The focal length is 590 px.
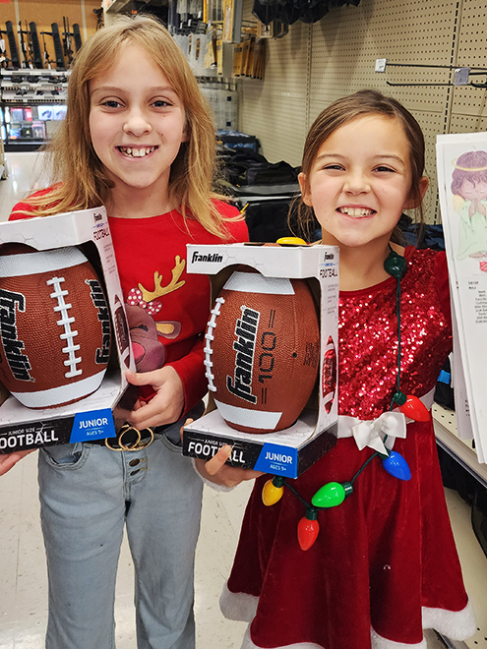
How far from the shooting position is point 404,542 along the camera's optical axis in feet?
3.39

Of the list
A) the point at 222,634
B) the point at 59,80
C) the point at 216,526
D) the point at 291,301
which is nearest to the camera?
the point at 291,301

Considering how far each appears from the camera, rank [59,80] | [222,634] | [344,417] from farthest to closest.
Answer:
1. [59,80]
2. [222,634]
3. [344,417]

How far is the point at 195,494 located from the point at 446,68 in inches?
77.0

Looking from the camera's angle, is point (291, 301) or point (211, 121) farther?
point (211, 121)

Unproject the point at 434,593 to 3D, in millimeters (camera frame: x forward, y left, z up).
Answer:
(1117, -358, -505)

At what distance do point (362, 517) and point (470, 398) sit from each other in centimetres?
31

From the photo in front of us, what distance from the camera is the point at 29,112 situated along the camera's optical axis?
461 inches

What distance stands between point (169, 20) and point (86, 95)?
4.85 metres

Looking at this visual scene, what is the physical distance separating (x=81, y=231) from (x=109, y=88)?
0.93 feet

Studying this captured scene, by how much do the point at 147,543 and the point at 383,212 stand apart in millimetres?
758

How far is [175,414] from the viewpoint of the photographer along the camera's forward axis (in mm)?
990

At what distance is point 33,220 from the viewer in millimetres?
799

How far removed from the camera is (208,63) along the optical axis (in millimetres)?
4450

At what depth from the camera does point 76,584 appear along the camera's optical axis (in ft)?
3.60

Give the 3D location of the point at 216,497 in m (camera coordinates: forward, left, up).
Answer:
(2.39, 0.11, -0.69)

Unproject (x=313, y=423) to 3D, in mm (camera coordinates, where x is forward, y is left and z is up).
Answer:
(878, -103, -146)

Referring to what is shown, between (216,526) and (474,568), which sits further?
(216,526)

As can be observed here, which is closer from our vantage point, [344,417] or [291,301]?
[291,301]

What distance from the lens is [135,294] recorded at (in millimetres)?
1043

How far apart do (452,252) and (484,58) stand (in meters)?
1.67

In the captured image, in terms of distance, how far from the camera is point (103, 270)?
877 mm

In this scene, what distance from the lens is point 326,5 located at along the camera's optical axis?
2.91 meters
